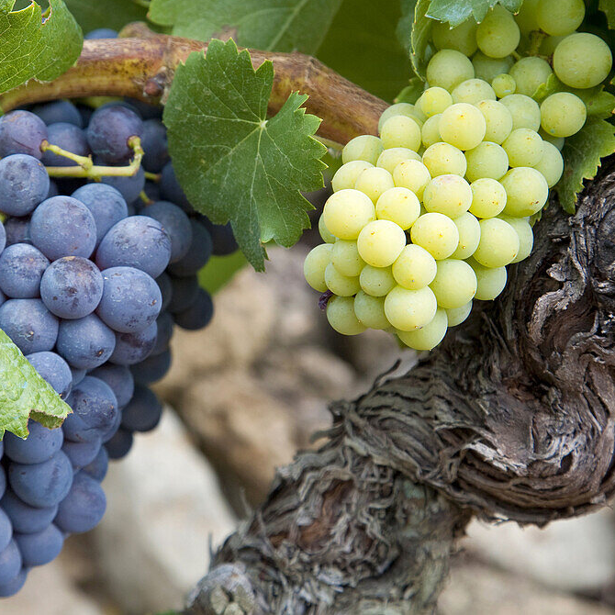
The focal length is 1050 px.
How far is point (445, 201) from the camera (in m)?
0.238
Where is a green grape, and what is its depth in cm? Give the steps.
Pixel: (582, 61)
Opposite edges: (553, 61), (612, 61)
Apparent span = 612 - 553 = 59 px
Real span ~ 1.5 cm
Depth = focal length * real span / apparent span = 1050 * 1.5 / 59 = 26.7 cm
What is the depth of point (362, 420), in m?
0.311
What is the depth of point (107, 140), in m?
0.291
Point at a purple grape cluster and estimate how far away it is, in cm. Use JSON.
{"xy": [61, 323], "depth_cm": 26.9}
